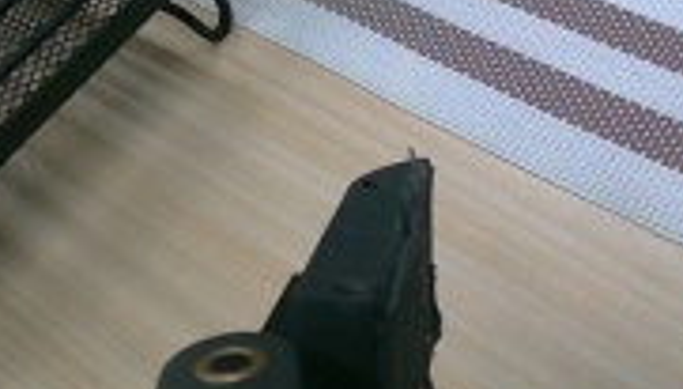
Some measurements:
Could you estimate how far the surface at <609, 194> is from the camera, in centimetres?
16.1 centimetres
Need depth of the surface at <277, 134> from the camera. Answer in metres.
0.196 metres
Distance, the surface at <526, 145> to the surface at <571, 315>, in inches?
1.6 inches
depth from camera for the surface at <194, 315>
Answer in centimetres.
17.8 centimetres
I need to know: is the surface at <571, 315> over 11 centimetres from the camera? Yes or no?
yes
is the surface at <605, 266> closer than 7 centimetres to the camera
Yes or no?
no
